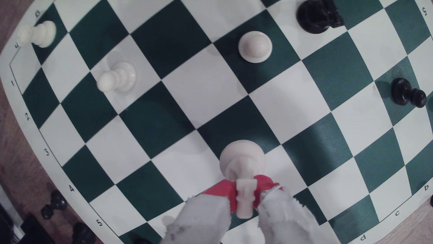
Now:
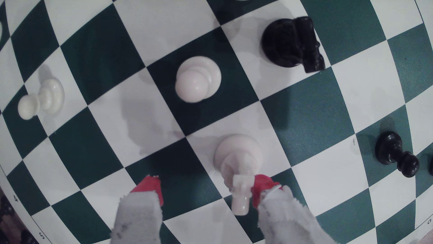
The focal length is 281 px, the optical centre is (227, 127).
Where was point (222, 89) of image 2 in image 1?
[273, 54]
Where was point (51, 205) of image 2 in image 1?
[115, 184]
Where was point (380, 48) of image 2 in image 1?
[380, 14]
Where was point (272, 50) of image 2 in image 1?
[305, 21]
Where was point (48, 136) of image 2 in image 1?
[118, 114]
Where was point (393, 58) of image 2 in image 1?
[391, 21]
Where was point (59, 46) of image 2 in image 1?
[129, 34]
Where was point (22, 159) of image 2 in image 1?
[85, 143]
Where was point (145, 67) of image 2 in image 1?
[212, 43]
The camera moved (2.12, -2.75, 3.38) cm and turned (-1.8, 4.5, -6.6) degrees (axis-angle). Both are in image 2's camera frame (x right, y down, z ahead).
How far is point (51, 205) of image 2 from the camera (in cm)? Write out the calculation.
Same point in image 1: (115, 184)
Lens distortion: too large to triangulate
Estimated depth ≈ 14.2 cm
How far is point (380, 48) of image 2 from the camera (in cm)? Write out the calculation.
Same point in image 1: (380, 14)
Lens distortion: too large to triangulate
Estimated depth ≈ 11.2 cm
